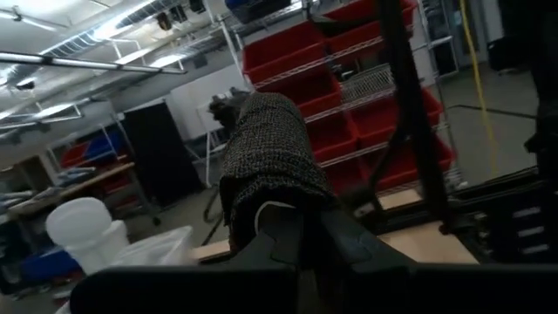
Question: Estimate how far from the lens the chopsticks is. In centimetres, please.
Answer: I can't tell, because I don't see any chopsticks.

Question: Is the knitted fabric set back farther from the camera than point 50,43?
Answer: Nope

Question: Which is closer to where the photo was taken from, point 483,227 or point 45,212?
Answer: Point 483,227

